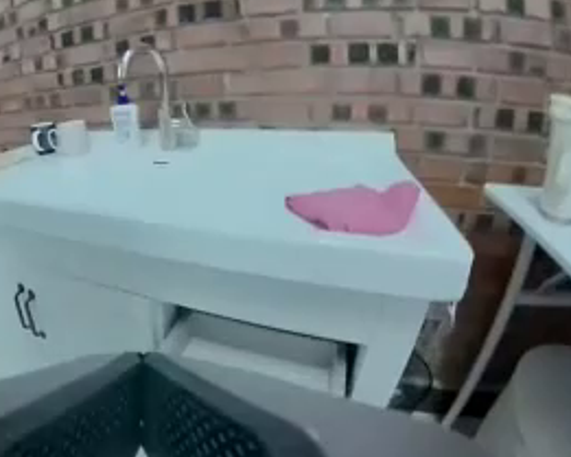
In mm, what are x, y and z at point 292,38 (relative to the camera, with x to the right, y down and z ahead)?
(39, -417, 695)

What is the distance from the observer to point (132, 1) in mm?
662

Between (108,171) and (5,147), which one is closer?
(108,171)

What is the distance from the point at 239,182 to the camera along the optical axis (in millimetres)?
535

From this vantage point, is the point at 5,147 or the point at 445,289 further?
the point at 5,147

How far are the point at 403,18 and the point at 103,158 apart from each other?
75.0 cm

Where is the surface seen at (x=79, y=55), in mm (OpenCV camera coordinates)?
(-550, -501, 729)

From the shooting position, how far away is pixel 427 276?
1.073 feet

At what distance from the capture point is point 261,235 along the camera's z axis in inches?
13.24

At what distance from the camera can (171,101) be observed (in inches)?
30.34

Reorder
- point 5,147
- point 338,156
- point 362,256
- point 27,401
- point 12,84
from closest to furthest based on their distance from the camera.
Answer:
point 27,401, point 362,256, point 338,156, point 12,84, point 5,147

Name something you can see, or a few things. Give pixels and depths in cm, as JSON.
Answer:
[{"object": "open drawer", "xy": [272, 348], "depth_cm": 54.6}]

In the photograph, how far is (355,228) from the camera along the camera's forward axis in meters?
0.39

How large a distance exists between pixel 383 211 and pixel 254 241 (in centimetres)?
18.5

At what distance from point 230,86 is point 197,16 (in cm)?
19.0

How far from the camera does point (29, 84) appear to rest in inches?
30.37

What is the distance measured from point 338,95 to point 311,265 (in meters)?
0.53

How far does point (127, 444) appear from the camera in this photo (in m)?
0.10
